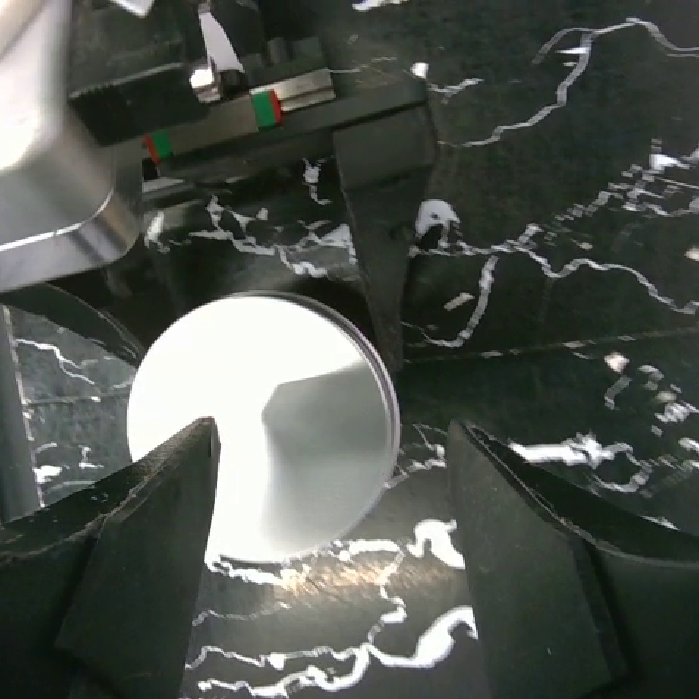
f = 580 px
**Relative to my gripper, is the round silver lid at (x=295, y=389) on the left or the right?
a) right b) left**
b

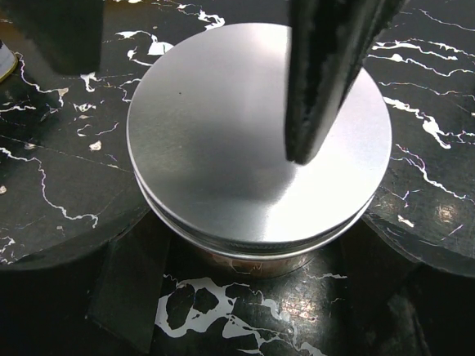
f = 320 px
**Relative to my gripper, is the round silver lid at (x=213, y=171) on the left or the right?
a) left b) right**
a

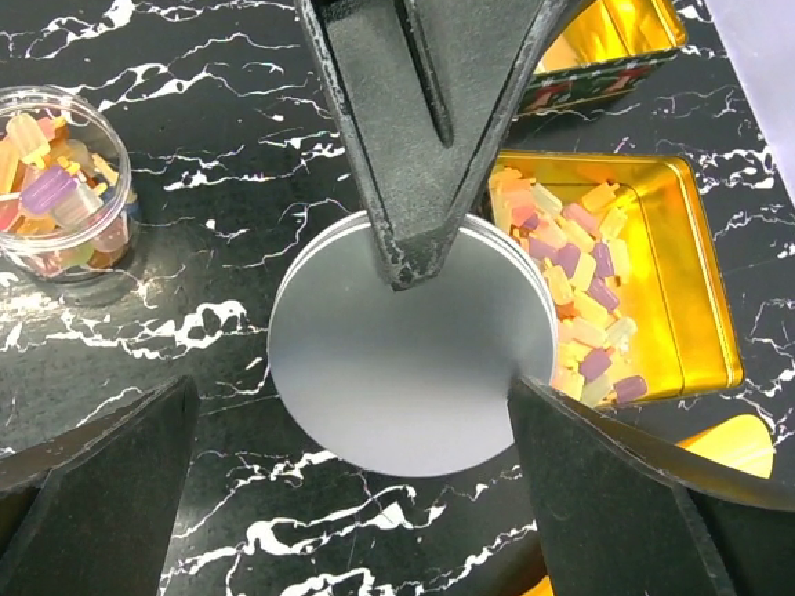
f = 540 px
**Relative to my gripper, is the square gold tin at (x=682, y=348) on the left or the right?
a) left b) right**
b

